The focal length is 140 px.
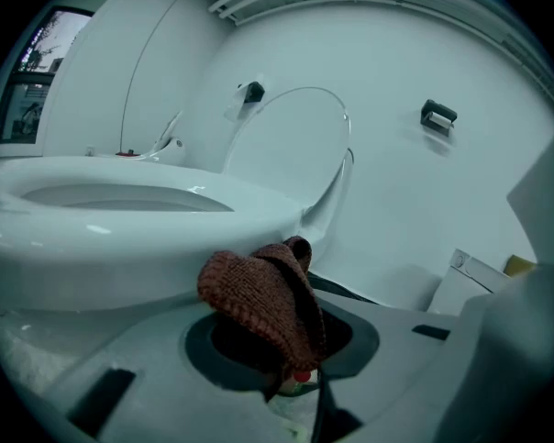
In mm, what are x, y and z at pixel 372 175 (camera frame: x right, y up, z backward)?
(444, 214, -548)

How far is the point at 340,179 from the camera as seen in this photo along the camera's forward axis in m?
0.302

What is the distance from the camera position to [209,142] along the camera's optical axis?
1008mm

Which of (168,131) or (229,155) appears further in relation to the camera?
(168,131)

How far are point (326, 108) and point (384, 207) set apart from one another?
488 mm

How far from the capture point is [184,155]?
844mm

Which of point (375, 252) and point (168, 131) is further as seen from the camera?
point (168, 131)

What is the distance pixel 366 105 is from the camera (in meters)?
0.511

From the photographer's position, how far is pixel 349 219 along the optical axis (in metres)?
0.614

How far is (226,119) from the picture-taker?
91.9 cm

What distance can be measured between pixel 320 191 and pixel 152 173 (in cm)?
36.8

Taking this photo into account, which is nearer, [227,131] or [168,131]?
[168,131]

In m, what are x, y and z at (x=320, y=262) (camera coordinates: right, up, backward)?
(0.229, -0.218, -0.693)

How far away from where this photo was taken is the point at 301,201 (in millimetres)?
304

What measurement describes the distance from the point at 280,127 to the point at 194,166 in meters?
1.073

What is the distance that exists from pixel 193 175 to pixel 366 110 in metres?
0.828

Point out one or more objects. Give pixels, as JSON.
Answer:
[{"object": "cloth", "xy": [260, 296]}, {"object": "bowl", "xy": [123, 227]}]

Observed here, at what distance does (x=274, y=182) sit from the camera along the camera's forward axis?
1.129 feet
